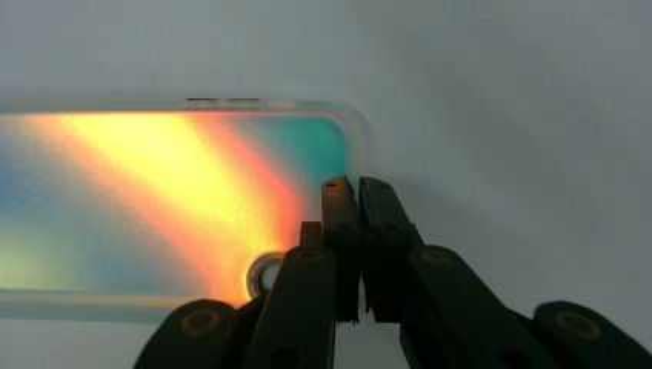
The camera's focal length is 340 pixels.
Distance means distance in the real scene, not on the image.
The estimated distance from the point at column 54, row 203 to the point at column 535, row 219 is 167 millimeters.
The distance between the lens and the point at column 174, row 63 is 109 millimeters.
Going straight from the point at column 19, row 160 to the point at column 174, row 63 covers 65 millimeters.
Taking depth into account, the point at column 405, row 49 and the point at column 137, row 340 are 140 millimeters apart.
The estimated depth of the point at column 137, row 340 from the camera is 124 millimeters.
